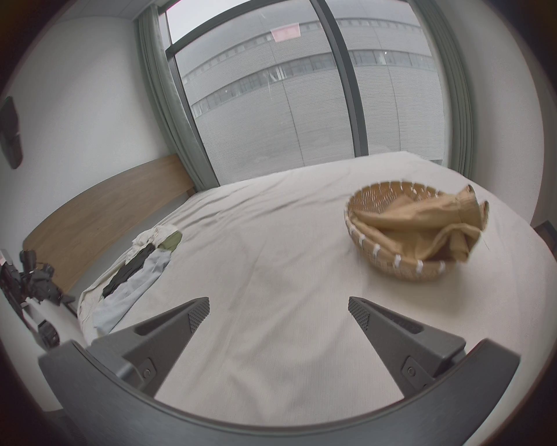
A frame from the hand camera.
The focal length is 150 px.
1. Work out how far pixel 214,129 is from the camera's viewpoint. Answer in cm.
119.7 cm
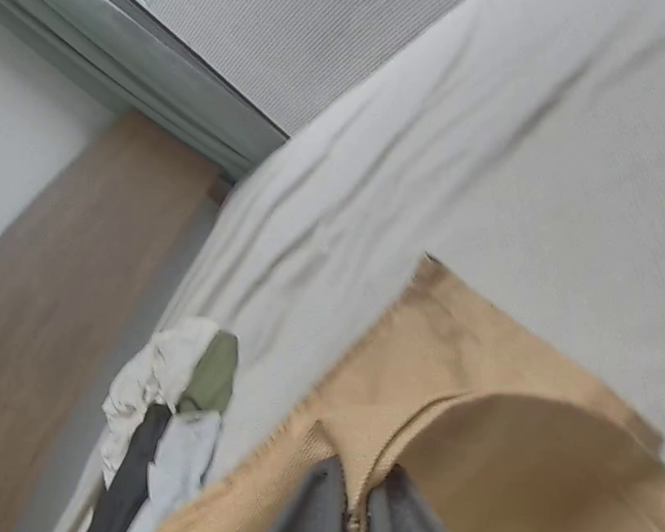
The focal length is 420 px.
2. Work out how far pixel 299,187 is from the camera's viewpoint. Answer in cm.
86.3 cm
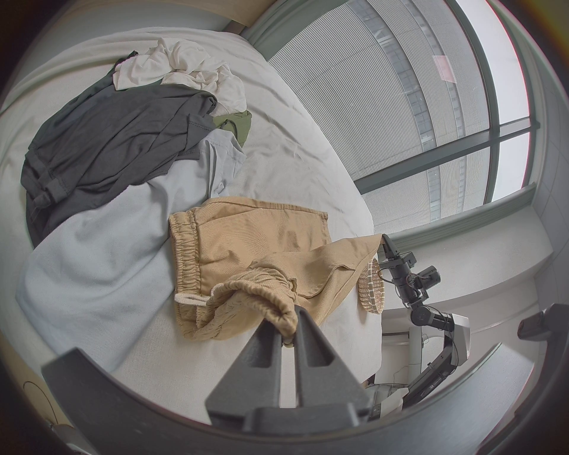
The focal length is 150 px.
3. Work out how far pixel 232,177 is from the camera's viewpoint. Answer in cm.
27.0 cm
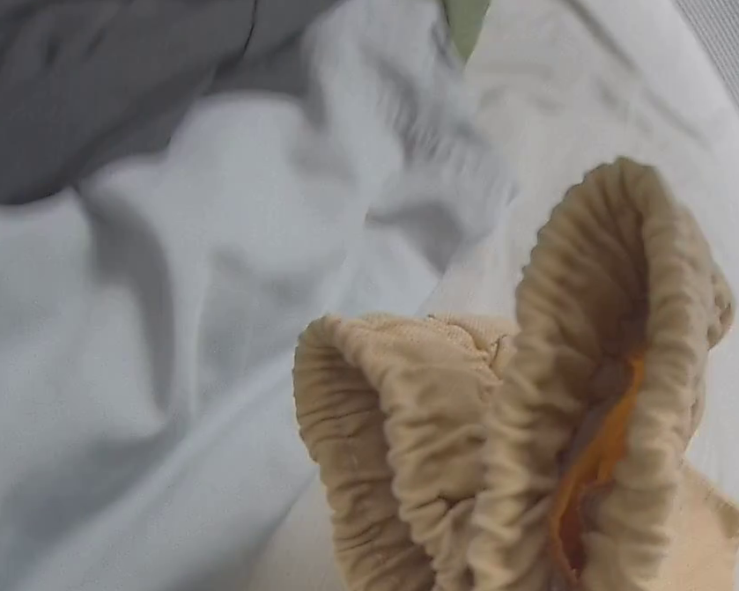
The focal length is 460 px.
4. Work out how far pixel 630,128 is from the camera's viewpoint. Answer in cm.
38.3 cm
